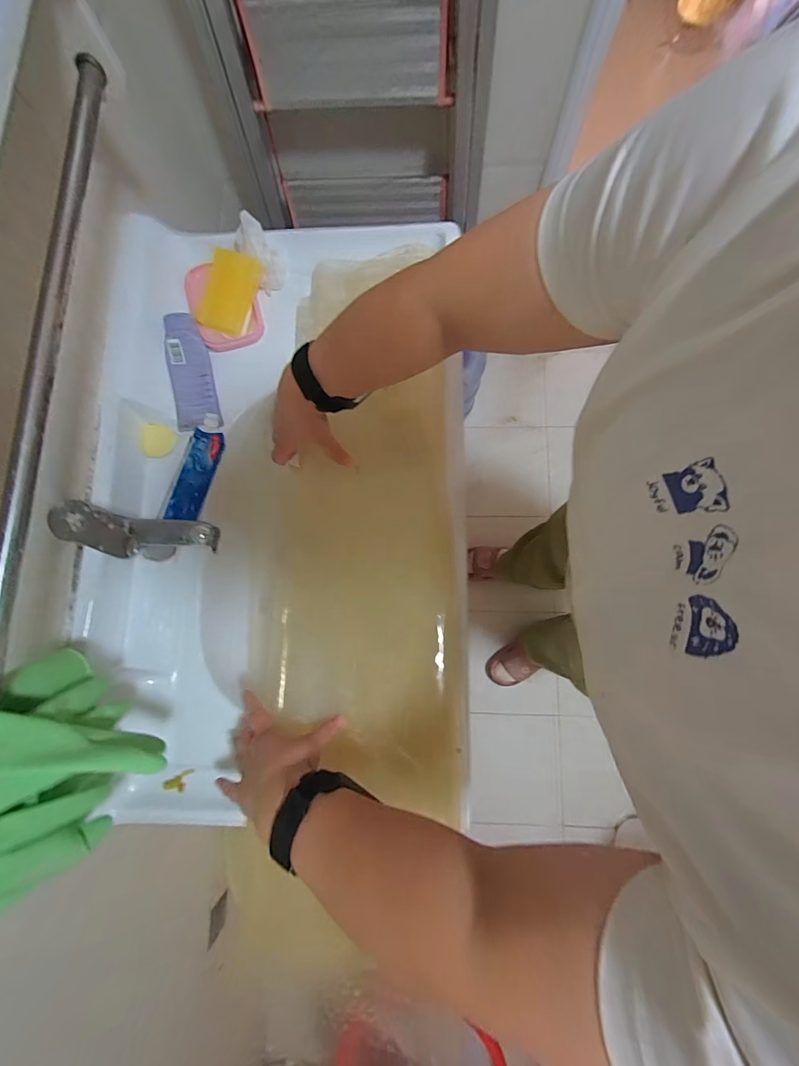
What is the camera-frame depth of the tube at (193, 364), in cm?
56.2
